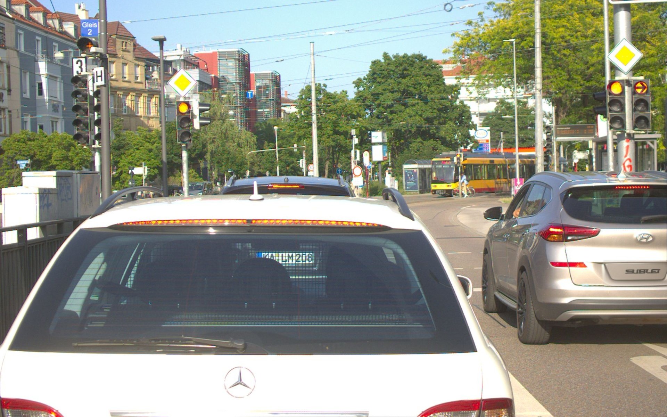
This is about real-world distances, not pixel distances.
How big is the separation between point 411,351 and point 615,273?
24.2ft

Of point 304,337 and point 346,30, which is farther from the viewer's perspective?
point 346,30

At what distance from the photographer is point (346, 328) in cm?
379

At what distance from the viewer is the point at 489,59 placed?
237ft

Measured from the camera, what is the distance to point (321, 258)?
3668 mm

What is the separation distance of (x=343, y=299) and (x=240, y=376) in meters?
0.40

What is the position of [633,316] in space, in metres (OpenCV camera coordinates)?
(2.64, 0.97, 10.38)

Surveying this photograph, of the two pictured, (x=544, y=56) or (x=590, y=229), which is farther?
(x=544, y=56)

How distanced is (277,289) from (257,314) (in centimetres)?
68

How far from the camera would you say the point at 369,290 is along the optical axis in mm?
3554

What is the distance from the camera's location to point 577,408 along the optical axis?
8.28 metres

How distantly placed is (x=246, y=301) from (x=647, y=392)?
19.5 ft

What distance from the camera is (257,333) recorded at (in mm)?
3465

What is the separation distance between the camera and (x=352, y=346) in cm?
349

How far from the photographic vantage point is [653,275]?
10532 mm

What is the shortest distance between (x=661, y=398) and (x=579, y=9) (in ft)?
206

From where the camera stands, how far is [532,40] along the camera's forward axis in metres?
72.1

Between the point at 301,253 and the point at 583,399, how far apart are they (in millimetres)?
5458

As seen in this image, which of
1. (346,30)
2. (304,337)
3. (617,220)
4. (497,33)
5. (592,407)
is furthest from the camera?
(497,33)

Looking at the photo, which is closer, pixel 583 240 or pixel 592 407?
pixel 592 407

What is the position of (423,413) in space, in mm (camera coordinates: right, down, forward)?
(259, 582, 3345)

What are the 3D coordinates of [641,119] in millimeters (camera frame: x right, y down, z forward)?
(19542, -5347, 75100)

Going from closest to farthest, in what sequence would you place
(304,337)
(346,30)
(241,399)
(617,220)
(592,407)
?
(241,399) → (304,337) → (592,407) → (617,220) → (346,30)
